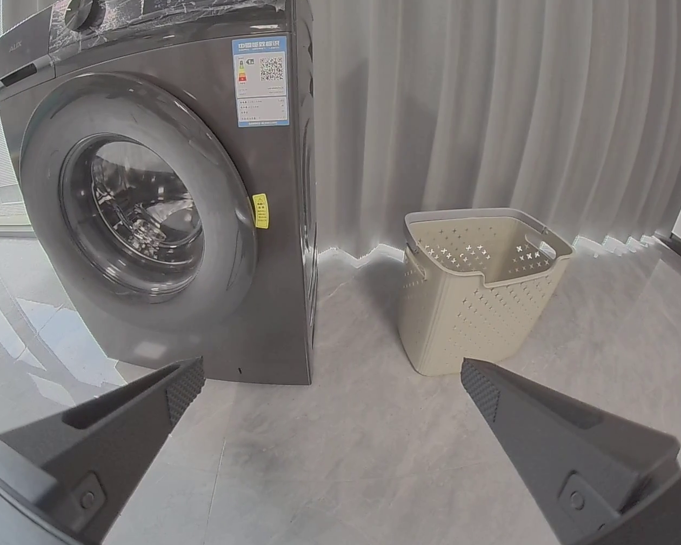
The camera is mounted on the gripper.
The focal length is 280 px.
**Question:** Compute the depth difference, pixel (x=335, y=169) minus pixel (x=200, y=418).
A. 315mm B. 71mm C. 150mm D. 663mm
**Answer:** A.

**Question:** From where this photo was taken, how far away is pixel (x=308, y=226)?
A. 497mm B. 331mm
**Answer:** A.

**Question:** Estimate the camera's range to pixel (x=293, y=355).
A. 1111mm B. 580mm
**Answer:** B.

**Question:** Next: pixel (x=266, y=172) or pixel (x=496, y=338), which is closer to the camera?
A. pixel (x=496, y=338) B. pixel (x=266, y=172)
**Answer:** B.

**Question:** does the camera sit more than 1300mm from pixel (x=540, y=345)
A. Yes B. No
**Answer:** B.

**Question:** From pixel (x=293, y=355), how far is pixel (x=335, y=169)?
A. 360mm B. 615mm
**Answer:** B.

